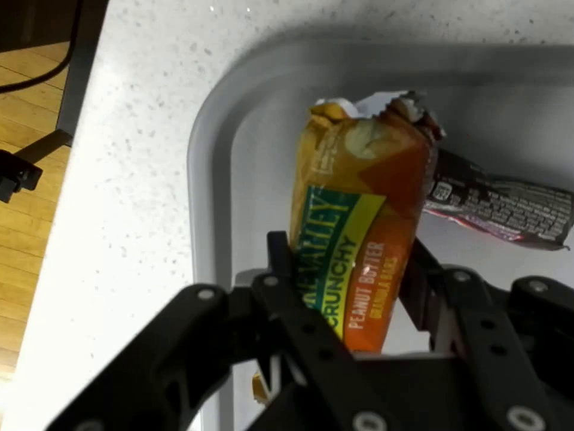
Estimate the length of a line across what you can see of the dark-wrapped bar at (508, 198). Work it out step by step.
Physical size: about 2.9 cm
Opposite edges: (496, 236), (515, 178)
Size in the image = sqrt((515 - 496)^2 + (236 - 178)^2) = 61 px
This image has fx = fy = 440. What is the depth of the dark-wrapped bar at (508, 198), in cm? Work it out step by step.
Distance = focal length * physical size / size in the image = 440 * 2.9 / 61 = 20.9 cm
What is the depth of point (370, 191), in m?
0.134
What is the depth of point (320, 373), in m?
0.080
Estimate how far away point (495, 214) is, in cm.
20.1
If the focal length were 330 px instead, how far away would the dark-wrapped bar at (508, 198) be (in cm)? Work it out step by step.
Distance = focal length * physical size / size in the image = 330 * 2.9 / 61 = 15.7 cm
